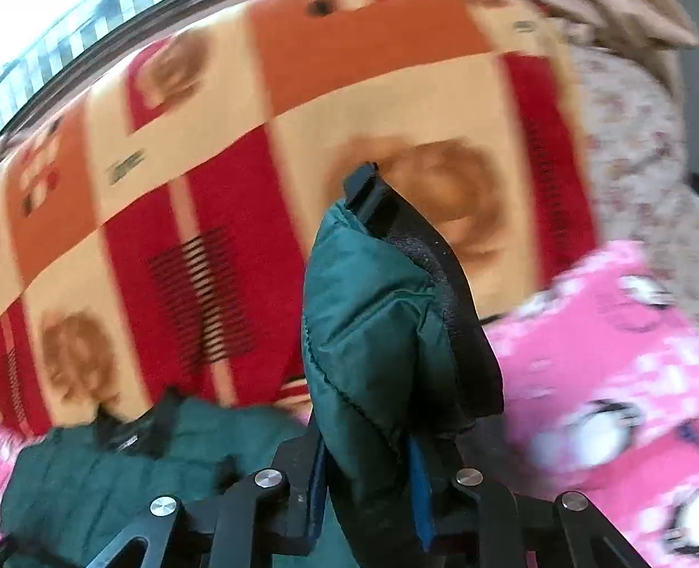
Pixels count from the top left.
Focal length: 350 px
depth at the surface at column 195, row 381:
35.6 centimetres
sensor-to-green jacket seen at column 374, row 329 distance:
9.3 centimetres
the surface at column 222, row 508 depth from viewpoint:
6.2 centimetres
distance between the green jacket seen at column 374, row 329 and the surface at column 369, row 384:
1.5 centimetres
